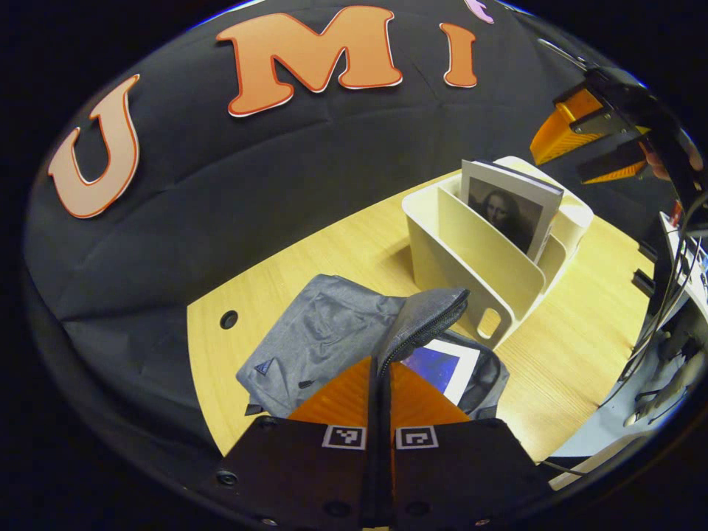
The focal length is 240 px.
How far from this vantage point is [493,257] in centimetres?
34.2

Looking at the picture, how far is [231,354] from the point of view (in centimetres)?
43.8

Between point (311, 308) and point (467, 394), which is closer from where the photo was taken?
point (467, 394)

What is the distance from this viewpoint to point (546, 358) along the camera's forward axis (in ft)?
0.90

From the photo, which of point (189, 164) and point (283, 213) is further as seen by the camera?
point (283, 213)

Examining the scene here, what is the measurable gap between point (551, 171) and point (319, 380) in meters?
1.32

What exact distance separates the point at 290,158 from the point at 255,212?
0.16 meters

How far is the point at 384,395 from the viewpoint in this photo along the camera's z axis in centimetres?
9.1

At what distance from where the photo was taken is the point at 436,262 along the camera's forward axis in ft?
1.11

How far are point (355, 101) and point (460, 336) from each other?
56.2 cm

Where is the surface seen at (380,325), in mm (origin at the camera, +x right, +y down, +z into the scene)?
(43, 111, 370)

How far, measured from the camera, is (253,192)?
0.46 meters

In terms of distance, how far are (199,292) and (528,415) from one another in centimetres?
81.1

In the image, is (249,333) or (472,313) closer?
(472,313)

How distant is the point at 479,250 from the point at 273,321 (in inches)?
17.26

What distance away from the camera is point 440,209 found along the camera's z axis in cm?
39.7

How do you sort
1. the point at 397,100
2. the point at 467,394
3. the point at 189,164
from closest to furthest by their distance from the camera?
the point at 467,394
the point at 189,164
the point at 397,100

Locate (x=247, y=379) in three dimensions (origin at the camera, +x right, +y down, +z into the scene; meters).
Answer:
(-0.196, 0.229, 0.346)

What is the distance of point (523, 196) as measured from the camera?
0.26 m

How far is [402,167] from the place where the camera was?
59.5cm

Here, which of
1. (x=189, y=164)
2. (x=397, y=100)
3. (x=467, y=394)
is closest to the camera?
(x=467, y=394)

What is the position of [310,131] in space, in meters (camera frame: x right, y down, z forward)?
(-0.096, -0.312, 0.407)

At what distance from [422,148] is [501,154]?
47.7cm
